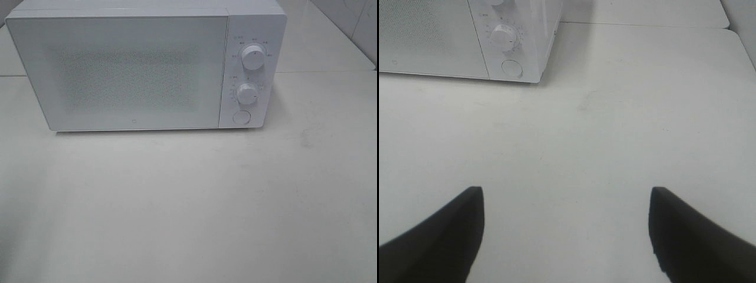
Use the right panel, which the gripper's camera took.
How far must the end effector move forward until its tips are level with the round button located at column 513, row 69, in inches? around 16.4 inches
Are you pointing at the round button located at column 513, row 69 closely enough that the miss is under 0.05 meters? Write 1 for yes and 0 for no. 0
